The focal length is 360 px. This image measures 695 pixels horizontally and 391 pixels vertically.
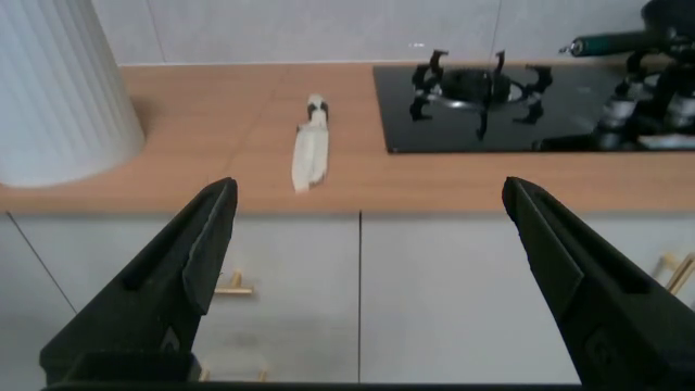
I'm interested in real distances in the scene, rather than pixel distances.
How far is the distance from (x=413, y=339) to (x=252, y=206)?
0.375 m

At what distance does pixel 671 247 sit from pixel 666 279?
0.057 metres

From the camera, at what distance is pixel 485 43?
840 millimetres

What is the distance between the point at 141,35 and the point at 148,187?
25.04 inches

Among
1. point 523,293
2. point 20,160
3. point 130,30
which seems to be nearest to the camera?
point 20,160

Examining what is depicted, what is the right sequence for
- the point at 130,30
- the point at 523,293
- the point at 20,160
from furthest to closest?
the point at 130,30 > the point at 523,293 > the point at 20,160

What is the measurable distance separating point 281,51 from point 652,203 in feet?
2.518

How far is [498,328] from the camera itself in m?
0.576

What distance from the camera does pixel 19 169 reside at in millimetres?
377

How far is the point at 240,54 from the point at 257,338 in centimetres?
65.3

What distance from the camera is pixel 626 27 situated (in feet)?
2.668

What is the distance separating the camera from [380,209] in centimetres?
39.5

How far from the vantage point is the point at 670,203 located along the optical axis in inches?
15.40

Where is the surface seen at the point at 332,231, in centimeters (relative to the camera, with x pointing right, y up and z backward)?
(-1.5, -4.5, -42.1)

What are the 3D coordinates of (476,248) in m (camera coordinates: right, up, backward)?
(0.165, -0.069, -0.446)

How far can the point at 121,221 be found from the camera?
1.342 ft

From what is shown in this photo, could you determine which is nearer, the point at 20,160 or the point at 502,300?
the point at 20,160

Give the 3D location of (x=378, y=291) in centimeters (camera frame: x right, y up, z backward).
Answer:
(4.7, -13.9, -50.2)

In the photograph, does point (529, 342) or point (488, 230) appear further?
point (529, 342)

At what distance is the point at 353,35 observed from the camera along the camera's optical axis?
834mm

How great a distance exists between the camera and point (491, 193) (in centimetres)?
39.4

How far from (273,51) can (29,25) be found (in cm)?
57.6

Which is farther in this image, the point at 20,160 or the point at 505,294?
the point at 505,294
